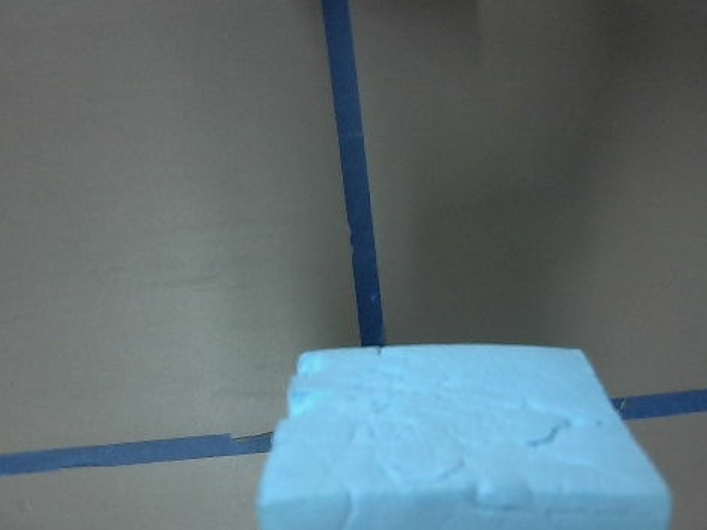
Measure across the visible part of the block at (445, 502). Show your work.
Actual span ≈ 6.2 cm
Edges: (259, 502), (669, 502)
Span in the image = 669 − 259 = 410 px
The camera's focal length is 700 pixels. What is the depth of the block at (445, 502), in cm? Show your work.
Distance from the camera = focal length × actual span ÷ span in the image = 700 × 6.2 ÷ 410 = 10.6 cm
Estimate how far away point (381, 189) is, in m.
0.272
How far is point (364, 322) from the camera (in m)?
0.283
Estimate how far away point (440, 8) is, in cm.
25.7
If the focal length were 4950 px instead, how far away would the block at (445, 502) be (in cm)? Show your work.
Distance from the camera = focal length × actual span ÷ span in the image = 4950 × 6.2 ÷ 410 = 74.9 cm
